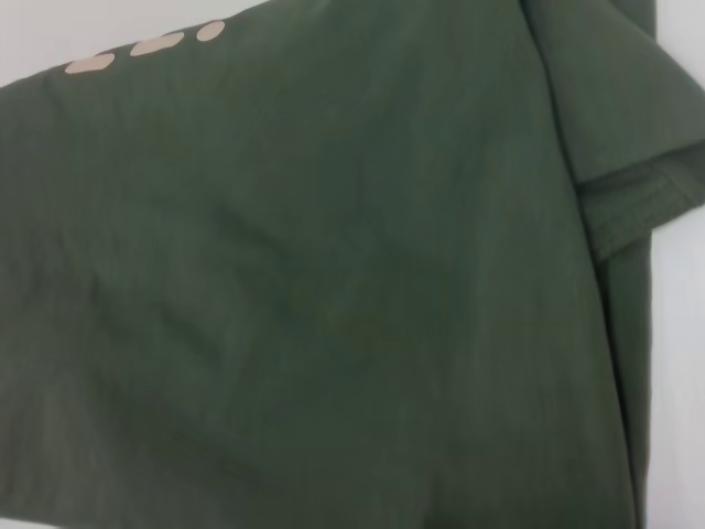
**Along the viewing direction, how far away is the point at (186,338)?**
11.2 in

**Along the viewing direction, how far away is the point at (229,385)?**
10.4 in

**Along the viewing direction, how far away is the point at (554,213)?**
9.0 in

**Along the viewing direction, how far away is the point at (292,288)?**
10.5 in

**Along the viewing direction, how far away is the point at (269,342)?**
10.3 in

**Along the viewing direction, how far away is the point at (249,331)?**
10.5 in

